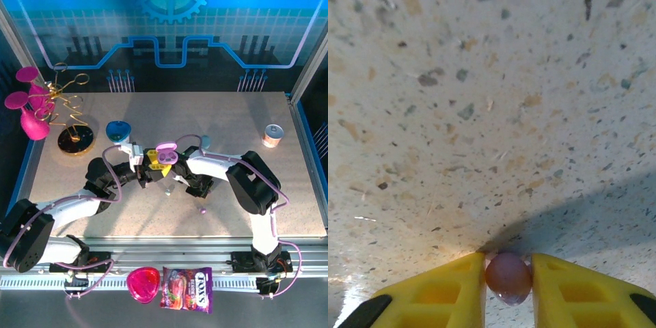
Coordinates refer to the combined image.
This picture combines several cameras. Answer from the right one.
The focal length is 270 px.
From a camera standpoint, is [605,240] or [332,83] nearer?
[332,83]

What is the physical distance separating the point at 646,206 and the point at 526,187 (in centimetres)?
5.7

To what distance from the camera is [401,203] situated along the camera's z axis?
6.6cm

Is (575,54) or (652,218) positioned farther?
(652,218)

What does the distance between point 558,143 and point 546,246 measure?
50 mm

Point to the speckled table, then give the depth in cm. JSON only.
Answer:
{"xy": [490, 103], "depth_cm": 5.4}

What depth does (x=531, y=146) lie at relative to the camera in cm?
6.4

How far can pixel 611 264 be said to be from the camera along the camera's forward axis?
0.130m

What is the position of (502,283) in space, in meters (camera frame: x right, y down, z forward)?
(0.003, 0.037, 0.082)

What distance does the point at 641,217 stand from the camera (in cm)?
10.4

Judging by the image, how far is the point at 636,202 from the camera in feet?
0.312

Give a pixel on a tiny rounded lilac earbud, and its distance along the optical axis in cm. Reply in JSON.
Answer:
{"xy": [508, 279], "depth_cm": 8.2}

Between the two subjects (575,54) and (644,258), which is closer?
(575,54)

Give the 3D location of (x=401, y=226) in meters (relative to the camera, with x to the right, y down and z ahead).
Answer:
(-0.024, 0.017, 0.072)

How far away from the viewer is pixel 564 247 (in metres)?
0.104

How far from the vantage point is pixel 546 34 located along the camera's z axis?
0.154 feet

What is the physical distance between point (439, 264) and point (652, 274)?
14.3cm

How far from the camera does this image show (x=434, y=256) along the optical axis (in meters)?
0.085

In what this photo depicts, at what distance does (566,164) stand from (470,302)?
42 mm
